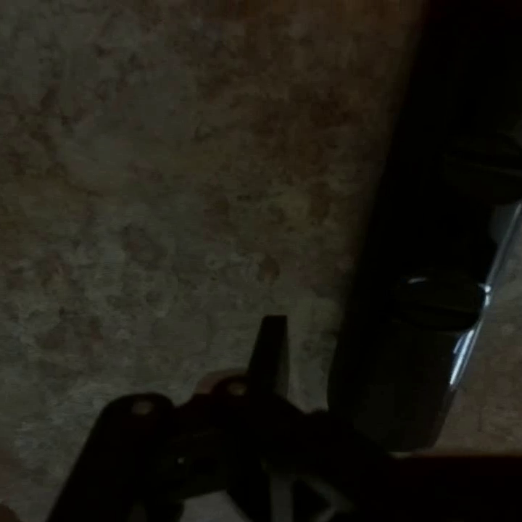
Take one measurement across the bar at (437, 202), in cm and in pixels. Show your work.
Actual size ≈ 4.4 cm
Opposite edges: (382, 181), (514, 232)
Size in pixels = sqrt((514 - 382)^2 + (232 - 181)^2) = 142 px
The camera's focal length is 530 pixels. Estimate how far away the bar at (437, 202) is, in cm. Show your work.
Distance from the camera = focal length * actual size / size in pixels = 530 * 4.4 / 142 = 16.4 cm
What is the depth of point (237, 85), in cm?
15.7
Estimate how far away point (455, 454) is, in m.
0.238
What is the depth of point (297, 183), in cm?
17.2
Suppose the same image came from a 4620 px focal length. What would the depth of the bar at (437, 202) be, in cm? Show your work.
Distance from the camera = focal length * actual size / size in pixels = 4620 * 4.4 / 142 = 143.2 cm
